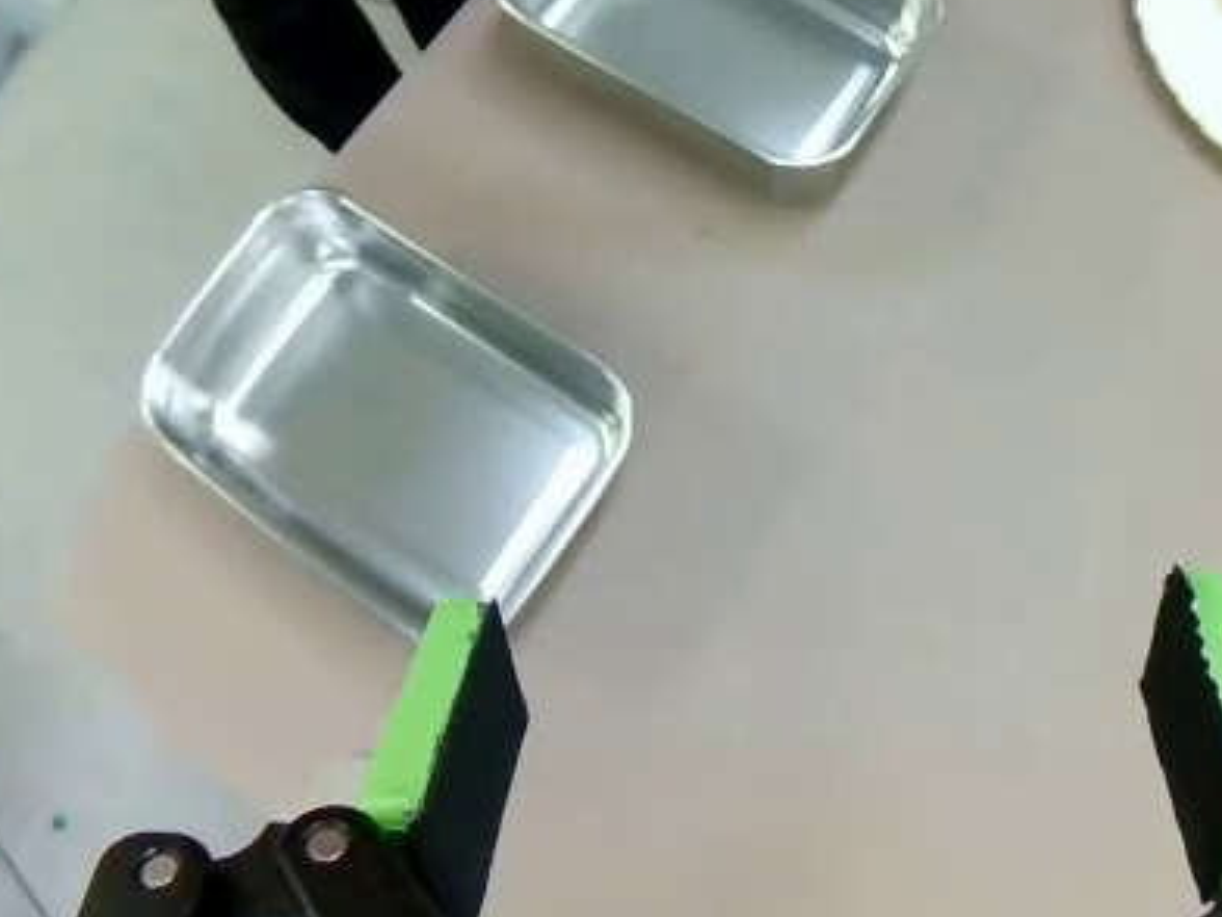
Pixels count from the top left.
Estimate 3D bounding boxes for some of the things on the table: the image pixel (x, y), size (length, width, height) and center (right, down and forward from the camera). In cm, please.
1. silver metal tray: [409, 431], [18.3, 13.2, 4.8], [-9.7, -1.6, 46.8] cm

